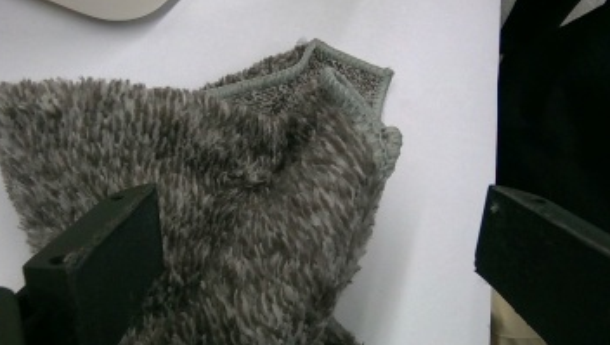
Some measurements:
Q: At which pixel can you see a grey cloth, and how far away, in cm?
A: (203, 221), 11.7 centimetres
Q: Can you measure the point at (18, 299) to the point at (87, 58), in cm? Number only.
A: 16.1
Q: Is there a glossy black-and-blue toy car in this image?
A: No.
